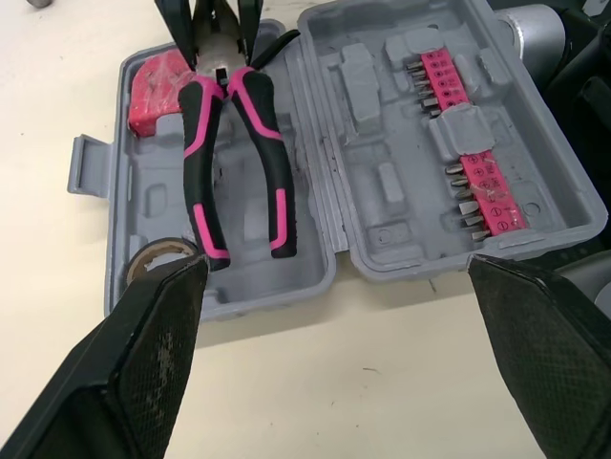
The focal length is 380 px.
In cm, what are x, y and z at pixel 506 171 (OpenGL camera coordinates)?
(10.8, 3.2, -20.4)

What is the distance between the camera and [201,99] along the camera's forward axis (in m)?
0.185

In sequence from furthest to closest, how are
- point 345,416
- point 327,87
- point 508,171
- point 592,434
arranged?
point 327,87 → point 508,171 → point 345,416 → point 592,434

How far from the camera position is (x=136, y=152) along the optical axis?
243mm

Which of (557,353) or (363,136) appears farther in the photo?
(363,136)

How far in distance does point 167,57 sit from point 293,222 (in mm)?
166

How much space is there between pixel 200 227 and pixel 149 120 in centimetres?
10.9

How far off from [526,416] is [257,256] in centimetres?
14.9

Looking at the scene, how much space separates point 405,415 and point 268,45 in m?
0.231

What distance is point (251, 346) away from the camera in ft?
0.630

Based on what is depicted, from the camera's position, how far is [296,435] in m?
0.174

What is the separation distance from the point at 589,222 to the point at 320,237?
5.01 inches

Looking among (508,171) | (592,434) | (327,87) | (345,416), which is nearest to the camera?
(592,434)

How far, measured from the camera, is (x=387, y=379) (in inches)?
7.00

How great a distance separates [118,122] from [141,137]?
0.052ft

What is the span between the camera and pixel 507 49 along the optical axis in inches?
8.48

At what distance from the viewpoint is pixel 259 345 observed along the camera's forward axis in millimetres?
192

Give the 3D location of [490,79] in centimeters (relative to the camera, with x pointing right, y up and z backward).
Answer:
(10.5, 8.7, -21.6)

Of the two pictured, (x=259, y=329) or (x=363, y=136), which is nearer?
(x=259, y=329)

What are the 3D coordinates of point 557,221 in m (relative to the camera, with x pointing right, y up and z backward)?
(0.124, 0.005, -0.186)

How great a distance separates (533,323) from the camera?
0.073 m

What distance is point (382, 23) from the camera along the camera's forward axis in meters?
0.254

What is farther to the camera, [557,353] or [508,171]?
[508,171]
